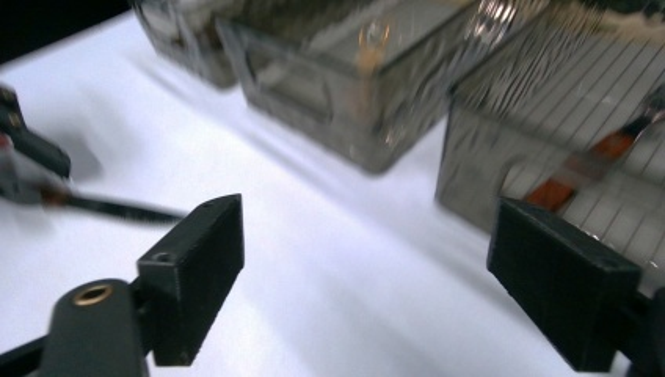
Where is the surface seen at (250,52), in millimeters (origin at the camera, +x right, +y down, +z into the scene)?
(-56, -93, 232)

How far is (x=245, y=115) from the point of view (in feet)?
0.94

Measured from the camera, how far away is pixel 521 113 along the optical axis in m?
0.24

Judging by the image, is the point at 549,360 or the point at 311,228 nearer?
the point at 549,360

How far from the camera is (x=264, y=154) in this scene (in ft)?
0.83

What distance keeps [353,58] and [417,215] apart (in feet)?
0.60

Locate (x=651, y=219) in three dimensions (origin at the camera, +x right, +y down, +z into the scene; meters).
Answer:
(0.108, 0.010, 0.114)

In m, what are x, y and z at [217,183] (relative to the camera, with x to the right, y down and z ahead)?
(-0.081, -0.004, 0.242)

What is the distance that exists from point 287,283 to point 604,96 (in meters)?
0.25

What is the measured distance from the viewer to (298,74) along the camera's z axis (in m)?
0.21

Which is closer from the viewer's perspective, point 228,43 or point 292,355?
point 292,355

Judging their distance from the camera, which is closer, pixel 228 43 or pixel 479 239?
pixel 479 239

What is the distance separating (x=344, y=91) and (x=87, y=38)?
45.4 centimetres

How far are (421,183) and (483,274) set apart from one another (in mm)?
66

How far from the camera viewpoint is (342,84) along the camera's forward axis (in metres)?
0.18

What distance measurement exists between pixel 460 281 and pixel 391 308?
0.04 m

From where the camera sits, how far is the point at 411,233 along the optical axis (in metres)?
0.19

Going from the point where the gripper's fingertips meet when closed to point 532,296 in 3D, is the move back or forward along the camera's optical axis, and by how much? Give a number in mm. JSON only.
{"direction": "back", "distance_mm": 33}

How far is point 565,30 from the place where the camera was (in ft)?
0.77

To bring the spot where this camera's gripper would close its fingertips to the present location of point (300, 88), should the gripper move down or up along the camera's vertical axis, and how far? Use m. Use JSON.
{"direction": "up", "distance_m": 0.070}

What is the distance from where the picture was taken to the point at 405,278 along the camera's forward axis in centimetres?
17.6

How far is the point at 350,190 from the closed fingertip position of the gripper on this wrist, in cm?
10.7

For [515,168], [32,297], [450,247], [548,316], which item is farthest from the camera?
[32,297]

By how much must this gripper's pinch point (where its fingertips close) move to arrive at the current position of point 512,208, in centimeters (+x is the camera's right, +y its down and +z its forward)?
(3.6, -0.2, -2.8)

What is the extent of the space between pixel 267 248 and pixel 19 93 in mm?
385

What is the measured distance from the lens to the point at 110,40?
1.438 feet

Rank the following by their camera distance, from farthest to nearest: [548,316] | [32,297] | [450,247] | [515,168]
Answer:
[32,297], [450,247], [515,168], [548,316]
